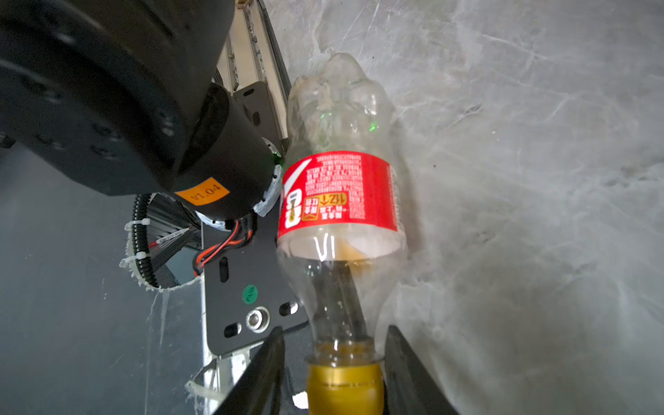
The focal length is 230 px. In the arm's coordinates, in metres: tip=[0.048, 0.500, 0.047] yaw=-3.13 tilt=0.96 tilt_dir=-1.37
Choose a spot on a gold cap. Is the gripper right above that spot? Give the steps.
Gold cap: at (345, 384)
Where the gripper would land: (328, 339)
Error right in the picture ≈ 0.010 m
Error up in the picture ≈ -0.011 m
Picture right, in the arm's axes = (cos(yaw), sin(yaw)) = (cos(-3.13), sin(-3.13)) = (-1.000, -0.012)
Picture up, in the arm's axes = (-sin(yaw), cos(yaw)) = (0.012, -1.000)
Move = error right × picture right + error up × picture up = 0.010 × (-1.000, -0.012) + (-0.011) × (0.012, -1.000) = (-0.010, 0.011) m
Goal = tip + move = (0.048, 0.500) + (-0.010, 0.011) = (0.038, 0.511) m
Length of the move = √((-0.010)² + 0.011²) = 0.015 m
Lined up (within 0.02 m)? 0.015 < 0.02, so yes
